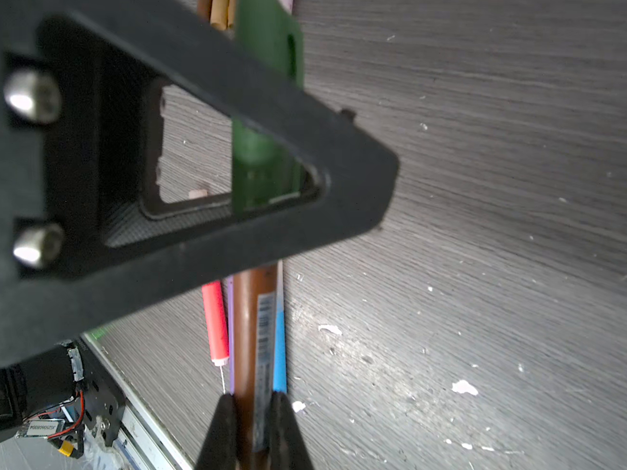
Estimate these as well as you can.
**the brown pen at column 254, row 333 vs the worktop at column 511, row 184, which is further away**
the worktop

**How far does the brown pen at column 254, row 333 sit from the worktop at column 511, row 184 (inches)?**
about 6.0 in

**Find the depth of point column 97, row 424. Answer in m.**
about 0.321 m

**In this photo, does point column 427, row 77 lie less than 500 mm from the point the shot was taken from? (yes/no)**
yes

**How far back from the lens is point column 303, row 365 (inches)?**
about 9.0 in

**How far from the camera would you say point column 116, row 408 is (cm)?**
about 31.1 cm

